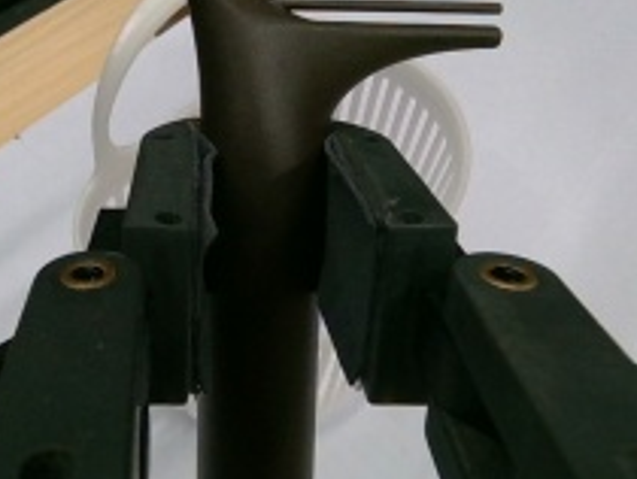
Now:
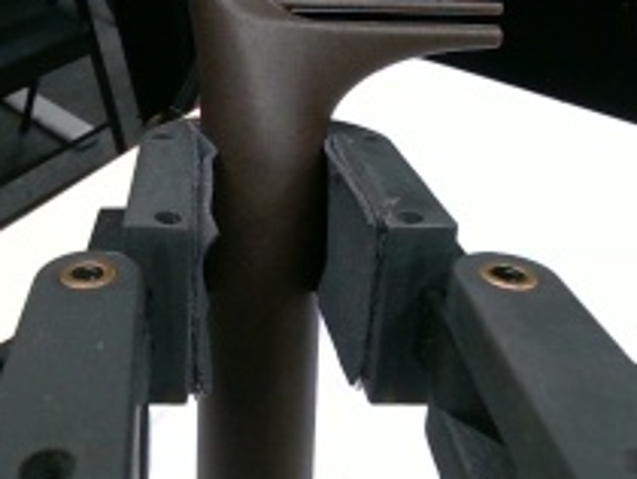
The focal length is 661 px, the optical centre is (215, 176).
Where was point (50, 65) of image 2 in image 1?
out of view
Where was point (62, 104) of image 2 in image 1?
out of view
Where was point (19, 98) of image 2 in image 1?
out of view
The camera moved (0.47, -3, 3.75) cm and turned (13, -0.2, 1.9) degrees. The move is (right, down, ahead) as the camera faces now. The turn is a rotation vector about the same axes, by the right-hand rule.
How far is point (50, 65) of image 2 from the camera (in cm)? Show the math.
Match in image 1: out of view, so can't triangulate
Depth ~ 109.2 cm
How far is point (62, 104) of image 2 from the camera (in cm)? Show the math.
Match in image 1: out of view, so can't triangulate
Depth ~ 169.3 cm
